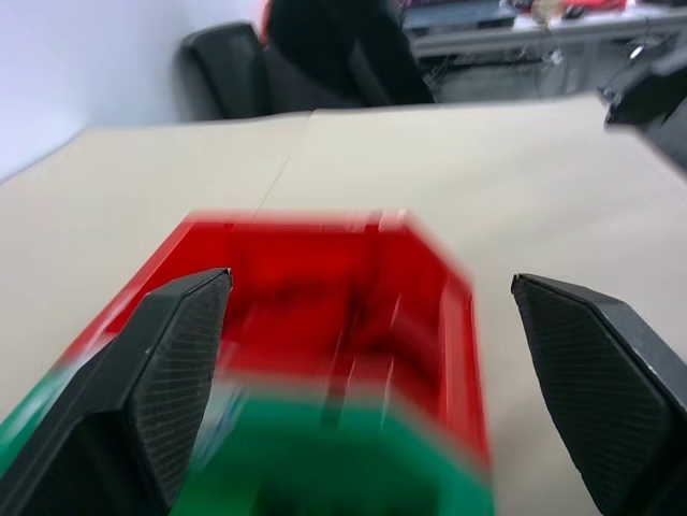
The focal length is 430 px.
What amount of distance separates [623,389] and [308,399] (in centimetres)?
10.2

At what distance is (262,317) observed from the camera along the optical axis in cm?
25.5

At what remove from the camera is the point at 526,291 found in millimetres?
98

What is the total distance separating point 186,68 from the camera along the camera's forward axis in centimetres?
89.2

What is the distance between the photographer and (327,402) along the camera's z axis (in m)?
0.145

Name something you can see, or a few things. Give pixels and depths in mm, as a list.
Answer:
- red bin (321, 280): 267 mm

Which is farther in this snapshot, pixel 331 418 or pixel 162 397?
pixel 331 418

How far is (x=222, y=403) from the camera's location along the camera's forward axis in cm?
14.8

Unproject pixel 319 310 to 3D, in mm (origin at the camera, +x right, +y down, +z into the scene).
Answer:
(-14, 30, 250)

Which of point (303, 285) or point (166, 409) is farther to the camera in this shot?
point (303, 285)

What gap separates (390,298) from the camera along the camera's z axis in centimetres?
24.0

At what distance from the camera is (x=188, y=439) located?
0.074m

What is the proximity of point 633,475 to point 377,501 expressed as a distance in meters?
0.115

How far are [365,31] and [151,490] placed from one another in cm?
89.9

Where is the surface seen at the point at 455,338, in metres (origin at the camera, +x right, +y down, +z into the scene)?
(0.057, 0.040, 0.217)

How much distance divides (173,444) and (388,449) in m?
0.094

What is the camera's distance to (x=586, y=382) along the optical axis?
7.3cm

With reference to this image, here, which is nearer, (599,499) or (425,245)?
(599,499)
